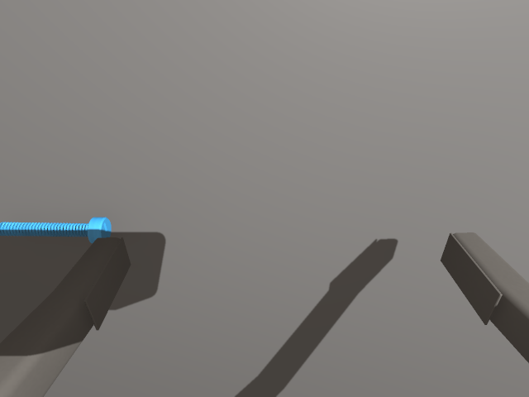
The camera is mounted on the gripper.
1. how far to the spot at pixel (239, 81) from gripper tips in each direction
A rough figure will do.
1 cm to the left, 5 cm up and 2 cm forward in the gripper frame.
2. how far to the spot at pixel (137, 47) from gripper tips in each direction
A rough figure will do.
4 cm to the left, 6 cm up and 2 cm forward in the gripper frame.
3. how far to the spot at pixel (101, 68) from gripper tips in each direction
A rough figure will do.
5 cm to the left, 5 cm up and 2 cm forward in the gripper frame.
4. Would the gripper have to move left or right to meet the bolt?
Hmm, left.
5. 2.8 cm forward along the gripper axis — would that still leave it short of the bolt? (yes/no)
no
